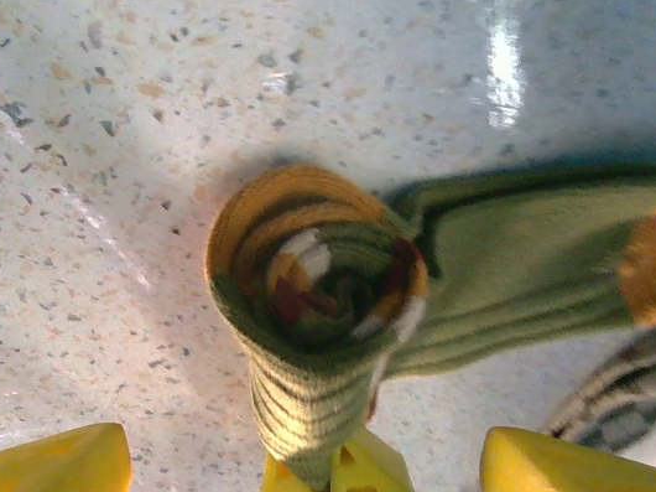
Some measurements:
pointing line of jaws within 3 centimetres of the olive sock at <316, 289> Yes
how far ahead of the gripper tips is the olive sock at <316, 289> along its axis 4.1 centimetres
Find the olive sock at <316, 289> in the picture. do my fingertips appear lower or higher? Lower
